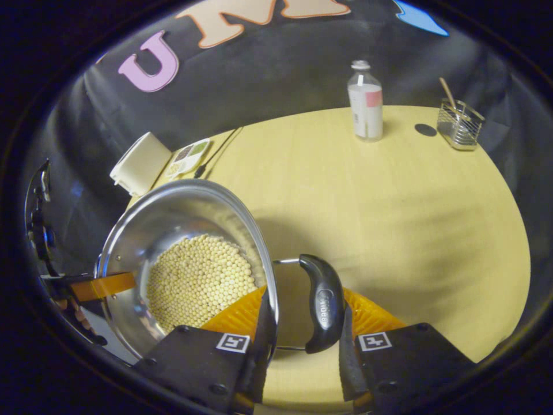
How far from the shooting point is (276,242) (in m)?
0.283

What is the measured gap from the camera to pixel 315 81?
367 mm

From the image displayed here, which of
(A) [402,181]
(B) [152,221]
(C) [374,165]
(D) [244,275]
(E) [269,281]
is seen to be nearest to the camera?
(E) [269,281]

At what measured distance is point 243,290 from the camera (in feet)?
0.573

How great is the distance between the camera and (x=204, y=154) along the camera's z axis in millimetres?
535

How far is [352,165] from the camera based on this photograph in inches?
12.11

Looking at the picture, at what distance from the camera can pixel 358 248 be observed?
0.226 metres

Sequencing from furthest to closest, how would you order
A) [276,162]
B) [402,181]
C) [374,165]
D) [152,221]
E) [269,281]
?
[276,162], [374,165], [402,181], [152,221], [269,281]

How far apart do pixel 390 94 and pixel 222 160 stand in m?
0.507

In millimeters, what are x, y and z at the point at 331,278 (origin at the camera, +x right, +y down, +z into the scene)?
(34, 51, 105)

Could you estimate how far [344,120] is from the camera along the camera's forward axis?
0.395 meters

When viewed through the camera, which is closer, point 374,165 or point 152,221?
point 152,221

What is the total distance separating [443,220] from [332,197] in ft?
0.607

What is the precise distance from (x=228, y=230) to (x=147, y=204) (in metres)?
0.125

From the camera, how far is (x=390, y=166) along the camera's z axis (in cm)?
27.4

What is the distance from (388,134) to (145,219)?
478 millimetres

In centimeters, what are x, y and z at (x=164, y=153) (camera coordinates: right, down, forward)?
(-44.6, -23.7, 60.2)

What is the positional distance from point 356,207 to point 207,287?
0.241 meters

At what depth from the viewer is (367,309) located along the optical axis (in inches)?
3.48

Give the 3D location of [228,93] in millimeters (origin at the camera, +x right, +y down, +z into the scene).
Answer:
(-149, -367, 426)

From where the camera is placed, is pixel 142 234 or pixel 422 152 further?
pixel 422 152

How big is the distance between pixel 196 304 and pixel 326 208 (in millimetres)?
241

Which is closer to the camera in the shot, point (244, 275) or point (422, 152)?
point (244, 275)
